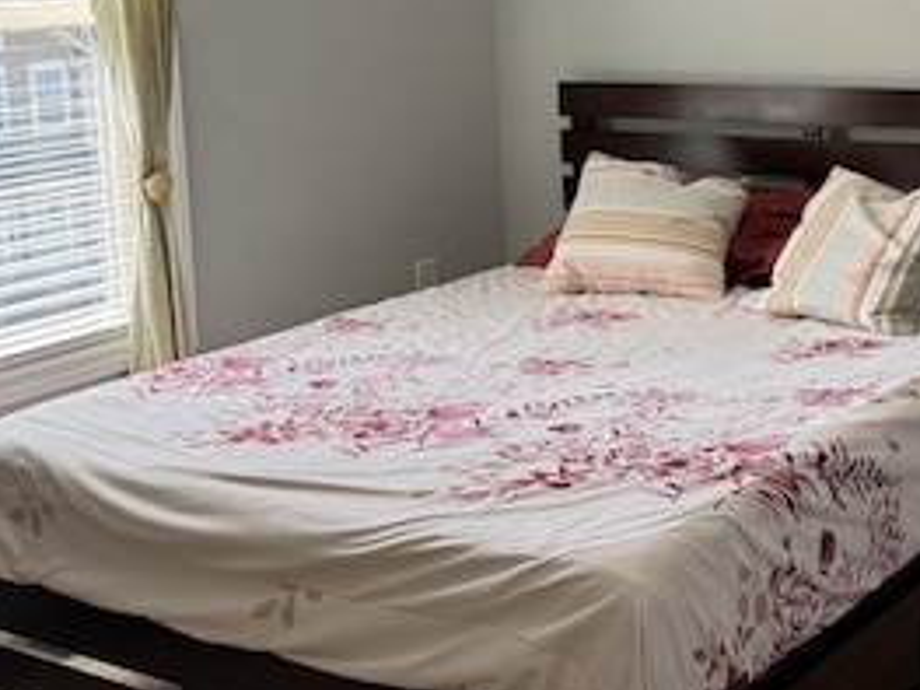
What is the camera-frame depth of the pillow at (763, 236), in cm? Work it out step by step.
Edge pixels: (782, 185), (740, 285)
Physical size across the line of sight ≈ 25.6 cm
Apparent size = √((782 − 740)² + (285 − 185)²) = 108 px
Focal length ≈ 1720 px
Depth = focal length × physical size ÷ apparent size = 1720 × 25.6 ÷ 108 = 407.7 cm
